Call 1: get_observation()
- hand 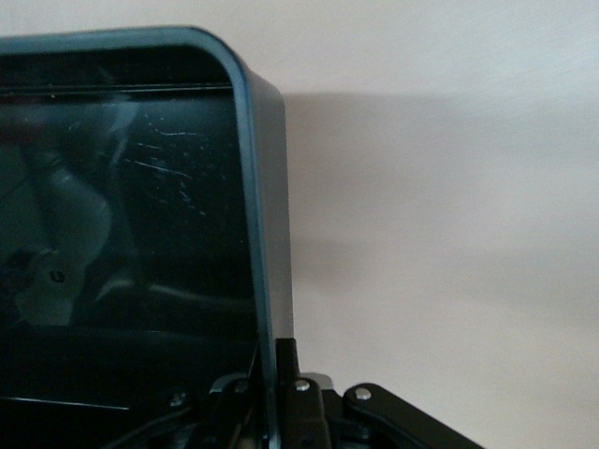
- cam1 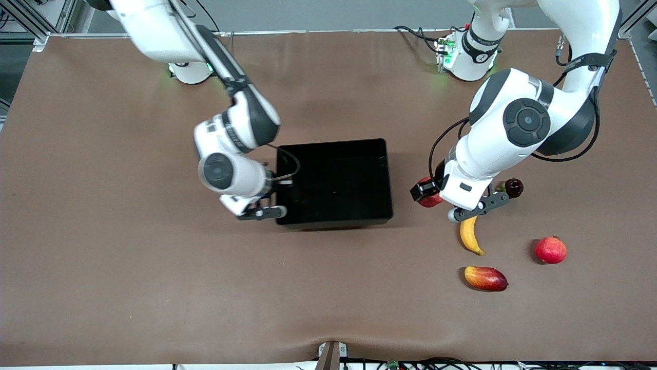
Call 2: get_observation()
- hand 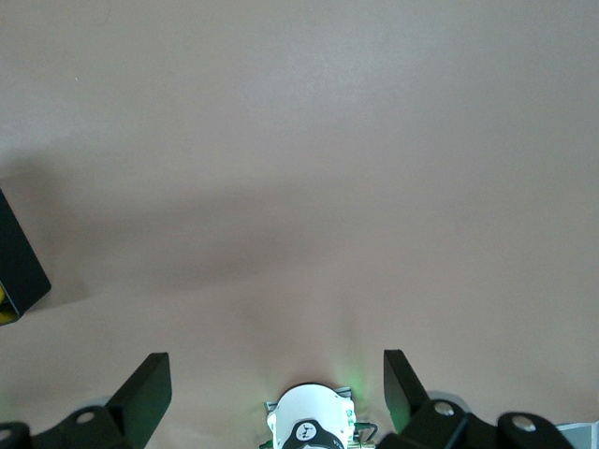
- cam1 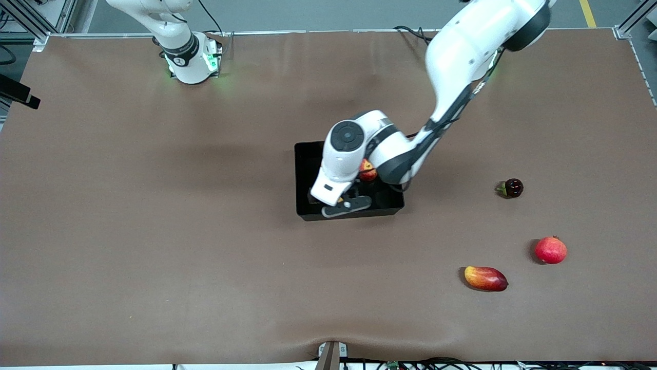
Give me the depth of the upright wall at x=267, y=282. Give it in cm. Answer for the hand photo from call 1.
10.9
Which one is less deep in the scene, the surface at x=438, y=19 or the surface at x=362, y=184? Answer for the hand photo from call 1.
surface at x=438, y=19
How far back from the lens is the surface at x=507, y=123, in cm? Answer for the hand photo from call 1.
20.5
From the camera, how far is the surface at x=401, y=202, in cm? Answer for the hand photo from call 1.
23.1
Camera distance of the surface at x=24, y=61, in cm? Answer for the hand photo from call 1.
10.8
